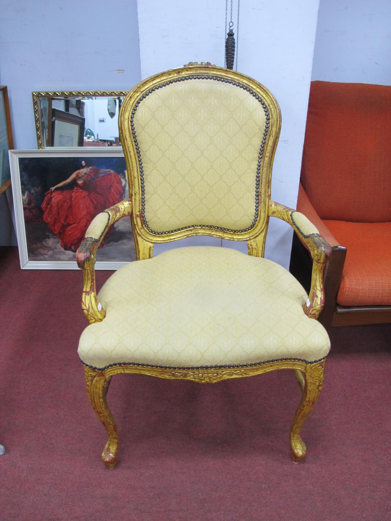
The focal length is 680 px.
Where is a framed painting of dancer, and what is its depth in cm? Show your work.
Pixel: (67, 205)
Edge pixels: (53, 149), (98, 269)
Apparent size = sqrt((98 - 53)^2 + (269 - 149)^2) = 128 px
Actual size: about 50.7 cm
Distance = focal length * actual size / apparent size = 680 * 50.7 / 128 = 269.3 cm
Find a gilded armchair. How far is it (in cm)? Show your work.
Pixel: (202, 285)
Edge pixels: (195, 63), (202, 382)
Apparent size = sqrt((202 - 195)^2 + (382 - 63)^2) = 319 px
Actual size: about 89.1 cm
Distance = focal length * actual size / apparent size = 680 * 89.1 / 319 = 189.9 cm
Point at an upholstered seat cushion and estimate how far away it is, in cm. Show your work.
Pixel: (201, 313)
Edge pixels: (84, 330), (316, 321)
Apparent size = sqrt((316 - 84)^2 + (330 - 321)^2) = 232 px
Actual size: about 59.5 cm
Distance = focal length * actual size / apparent size = 680 * 59.5 / 232 = 174.4 cm
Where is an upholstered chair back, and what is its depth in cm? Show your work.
Pixel: (199, 153)
Edge pixels: (197, 233), (200, 66)
Apparent size = sqrt((200 - 197)^2 + (233 - 66)^2) = 167 px
Actual size: about 48.0 cm
Distance = focal length * actual size / apparent size = 680 * 48.0 / 167 = 195.4 cm
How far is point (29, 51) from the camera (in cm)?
254.8
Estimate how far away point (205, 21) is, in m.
2.041
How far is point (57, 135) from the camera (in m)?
2.654
